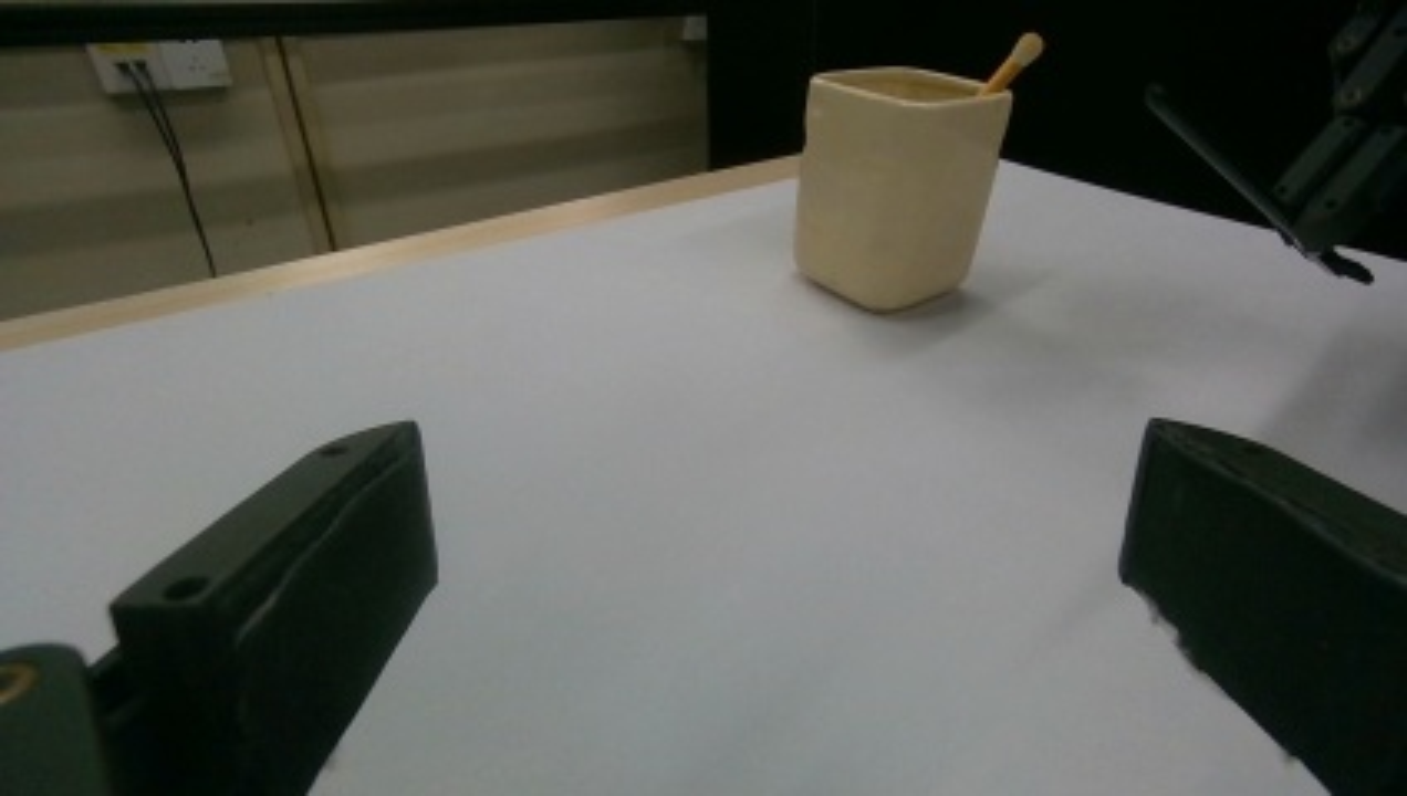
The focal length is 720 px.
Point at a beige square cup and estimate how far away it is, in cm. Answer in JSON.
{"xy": [907, 131], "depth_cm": 33.4}
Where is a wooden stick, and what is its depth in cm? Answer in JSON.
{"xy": [1027, 48], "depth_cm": 34.8}
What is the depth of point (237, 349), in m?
0.34
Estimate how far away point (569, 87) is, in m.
1.60
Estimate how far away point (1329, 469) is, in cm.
29.1
